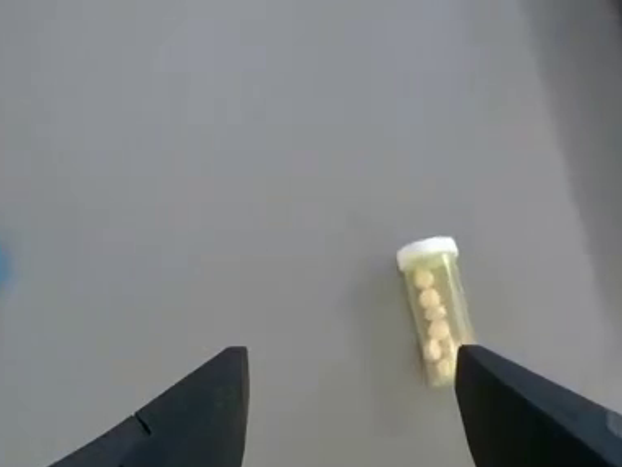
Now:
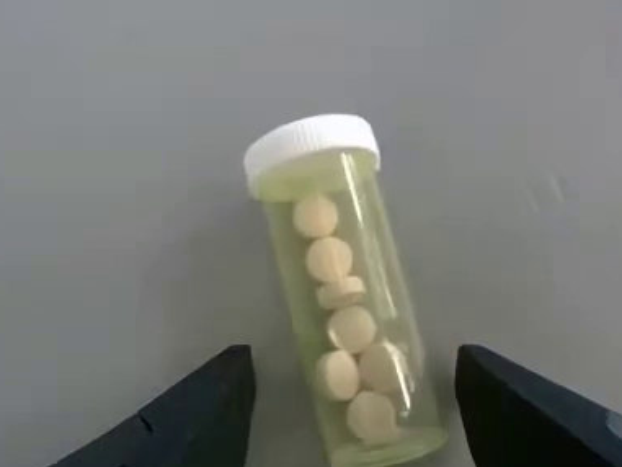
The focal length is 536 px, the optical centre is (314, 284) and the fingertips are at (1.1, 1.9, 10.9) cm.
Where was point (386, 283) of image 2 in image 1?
[462, 314]
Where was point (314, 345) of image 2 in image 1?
[424, 336]
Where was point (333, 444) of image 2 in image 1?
[432, 379]
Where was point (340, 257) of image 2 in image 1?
[435, 297]
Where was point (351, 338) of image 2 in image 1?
[438, 334]
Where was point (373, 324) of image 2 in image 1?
[447, 327]
